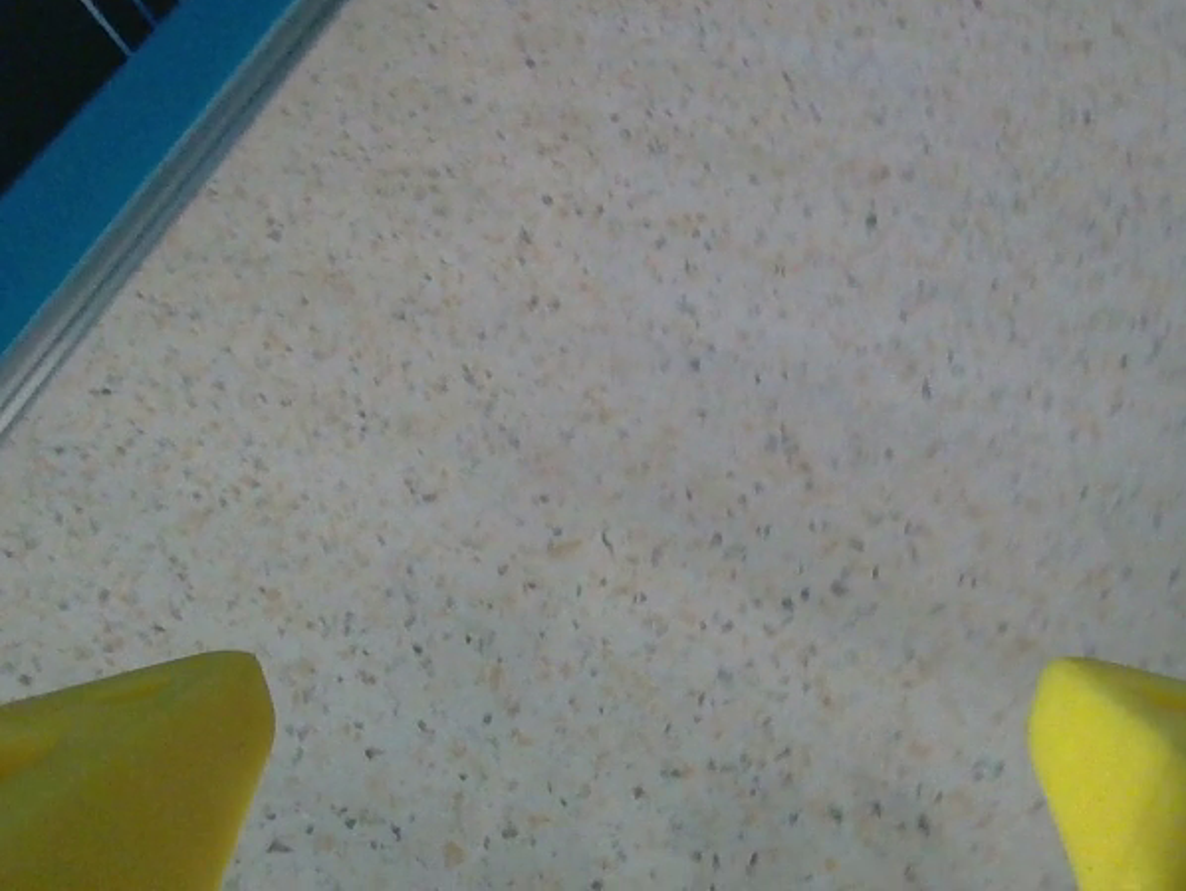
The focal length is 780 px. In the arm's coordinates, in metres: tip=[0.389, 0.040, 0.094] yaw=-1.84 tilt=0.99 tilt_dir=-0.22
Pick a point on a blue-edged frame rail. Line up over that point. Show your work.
Blue-edged frame rail: pixel (139, 159)
Going straight down, the gripper lands at: (676, 765)
Offset right in the image ~ -0.202 m
Offset up in the image ~ 0.208 m
Image right, in the arm's axes = (cos(yaw), sin(yaw)) = (cos(-1.84), sin(-1.84)) = (-0.266, -0.964)
Image up, in the arm's axes = (-sin(yaw), cos(yaw)) = (0.964, -0.266)
Move = offset right * image right + offset up * image up = -0.202 * (-0.266, -0.964) + 0.208 * (0.964, -0.266) = (0.254, 0.139) m
New position = tip + move = (0.389, 0.040) + (0.254, 0.139) = (0.643, 0.179) m
Distance to move = sqrt(0.254**2 + 0.139**2) = 0.290 m
Lined up before moving (within 0.02 m)? 0.290 >= 0.02, so no
